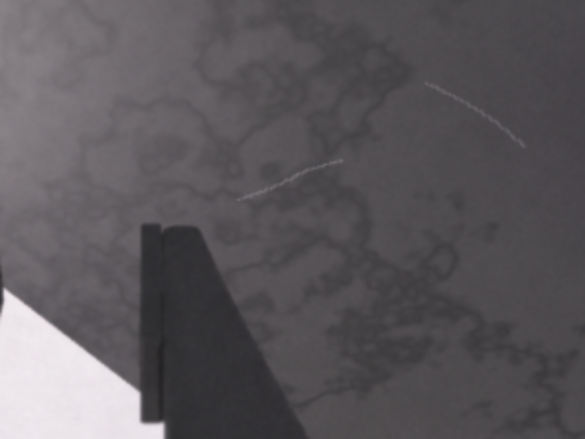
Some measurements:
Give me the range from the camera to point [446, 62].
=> Approximately 7.2 inches.
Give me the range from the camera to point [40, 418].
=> Approximately 60.7 inches.
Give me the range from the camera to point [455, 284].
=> Approximately 8.7 inches.
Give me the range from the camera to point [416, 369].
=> Approximately 9.3 inches.
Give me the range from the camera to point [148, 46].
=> Approximately 6.7 inches.
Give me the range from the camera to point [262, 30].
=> Approximately 6.8 inches.
